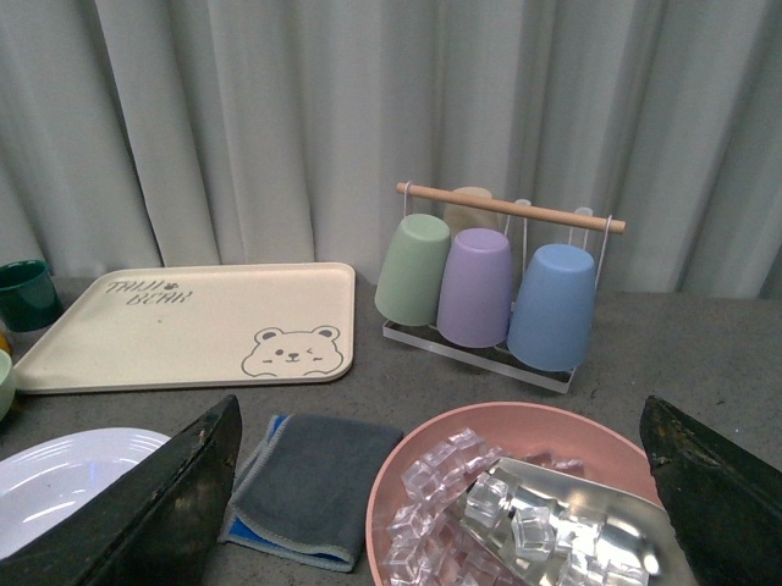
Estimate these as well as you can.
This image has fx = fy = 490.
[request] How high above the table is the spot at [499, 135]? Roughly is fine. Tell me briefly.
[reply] Its height is 218 millimeters.
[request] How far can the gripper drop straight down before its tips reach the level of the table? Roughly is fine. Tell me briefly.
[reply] The tips are 283 millimeters up.
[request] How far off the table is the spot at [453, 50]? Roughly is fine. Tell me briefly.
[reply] Its height is 314 millimeters.
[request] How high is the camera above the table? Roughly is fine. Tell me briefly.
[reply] It's 353 millimeters up.
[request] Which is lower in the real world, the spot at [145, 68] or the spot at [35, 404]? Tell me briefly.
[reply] It's the spot at [35, 404].
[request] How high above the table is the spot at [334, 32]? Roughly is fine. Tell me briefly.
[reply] Its height is 335 millimeters.
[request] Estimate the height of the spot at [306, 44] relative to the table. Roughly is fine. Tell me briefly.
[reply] It's 322 millimeters up.
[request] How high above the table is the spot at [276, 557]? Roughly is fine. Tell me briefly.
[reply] It's 0 millimeters up.
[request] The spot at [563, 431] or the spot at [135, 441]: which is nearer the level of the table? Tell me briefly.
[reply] It's the spot at [135, 441].
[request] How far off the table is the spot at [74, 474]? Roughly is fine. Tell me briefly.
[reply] Its height is 20 millimeters.
